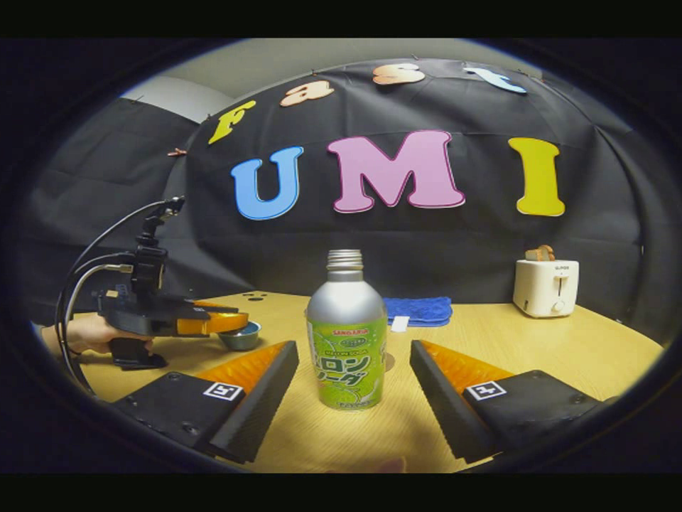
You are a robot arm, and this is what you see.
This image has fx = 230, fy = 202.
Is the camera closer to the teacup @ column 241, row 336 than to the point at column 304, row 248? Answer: yep
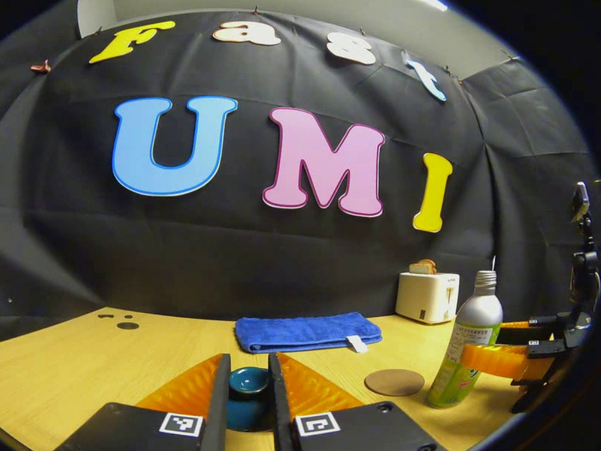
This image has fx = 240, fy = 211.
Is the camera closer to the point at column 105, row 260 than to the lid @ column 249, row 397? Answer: nope
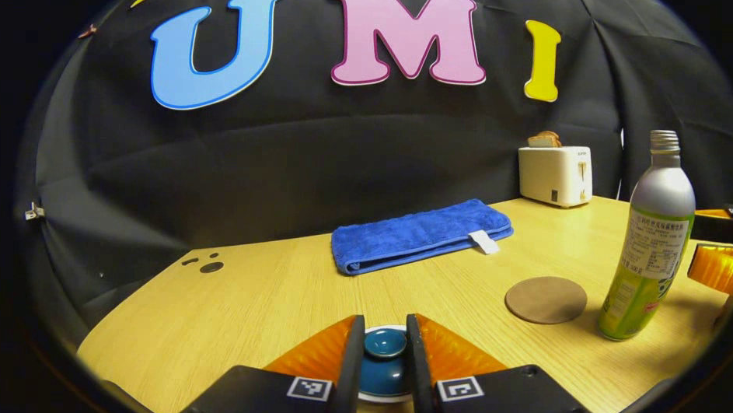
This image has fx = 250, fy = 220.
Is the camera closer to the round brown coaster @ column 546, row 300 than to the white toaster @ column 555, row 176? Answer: yep
